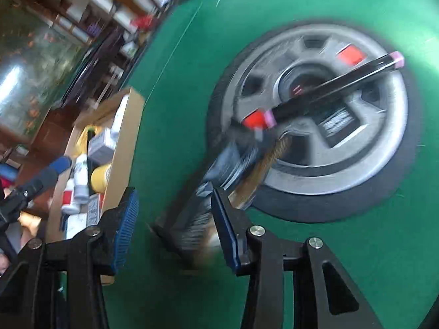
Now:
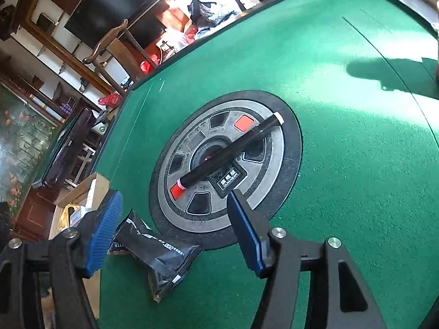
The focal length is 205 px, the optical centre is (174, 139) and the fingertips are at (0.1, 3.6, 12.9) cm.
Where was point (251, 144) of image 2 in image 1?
[366, 83]
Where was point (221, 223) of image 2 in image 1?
[328, 185]
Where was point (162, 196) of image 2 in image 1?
[231, 126]
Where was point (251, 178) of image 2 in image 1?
[370, 130]
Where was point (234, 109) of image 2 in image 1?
[336, 35]
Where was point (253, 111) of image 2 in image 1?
[362, 43]
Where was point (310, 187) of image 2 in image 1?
[438, 164]
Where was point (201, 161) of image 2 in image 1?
[292, 90]
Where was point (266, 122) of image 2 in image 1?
[387, 61]
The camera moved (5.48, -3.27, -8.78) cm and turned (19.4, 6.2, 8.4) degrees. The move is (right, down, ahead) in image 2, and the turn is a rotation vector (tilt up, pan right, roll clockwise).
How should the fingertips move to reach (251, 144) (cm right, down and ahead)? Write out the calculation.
In image 1: (366, 83)
Lens distortion: too large to triangulate
Estimated depth ≈ 22.4 cm
Right of the camera ≈ 8.8 cm
Down from the camera ≈ 0.6 cm
Offset = (right, down, depth) - fingertips = (8.8, 0.6, 22.4) - (0.1, 3.6, 12.9) = (8.7, -3.0, 9.5) cm
If I closed now, would that point be between the fingertips? no
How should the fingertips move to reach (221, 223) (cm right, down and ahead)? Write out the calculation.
In image 1: (328, 185)
Lens distortion: too large to triangulate
Estimated depth ≈ 19.6 cm
Right of the camera ≈ 4.9 cm
Down from the camera ≈ 8.8 cm
Offset = (right, down, depth) - fingertips = (4.9, 8.8, 19.6) - (0.1, 3.6, 12.9) = (4.8, 5.2, 6.7) cm
If I closed now, would that point be between the fingertips? no
